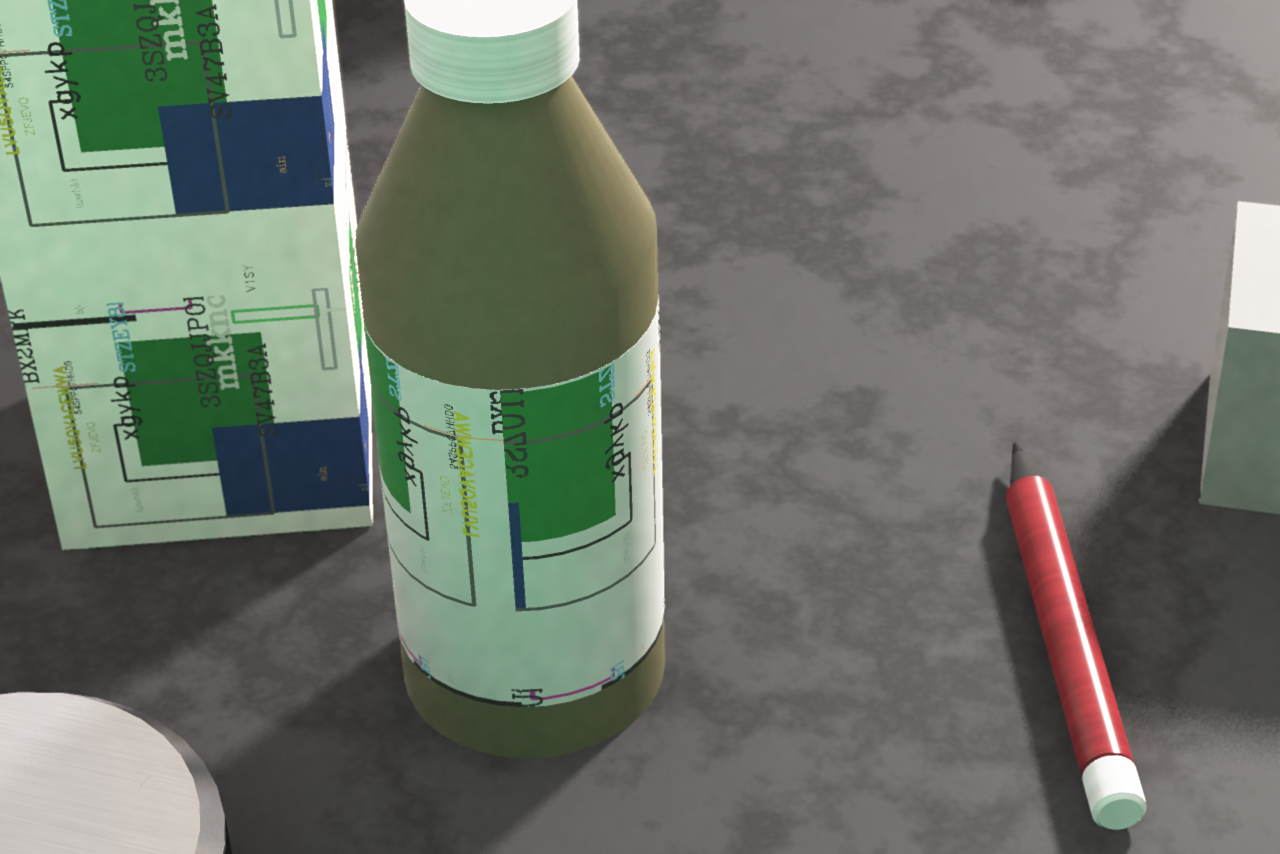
Measured from the camera, the surface at x=1073, y=194 is 65.8 cm away.
From the camera's viewpoint, the farther of the bottle located at x=515, y=389 and the pen located at x=1073, y=650 is the pen.
Looking through the camera, the surface at x=570, y=104 is about 42.7 cm away.
The camera sees the surface at x=270, y=276 at a depth of 50.9 cm.
The bottle located at x=515, y=389 lies at a distance from the pen located at x=1073, y=650 of about 14.2 cm.
Looking through the camera, the surface at x=431, y=616 is about 48.2 cm away.
In the depth comparison of the surface at x=282, y=832 and the surface at x=801, y=481, the closer one is the surface at x=282, y=832.
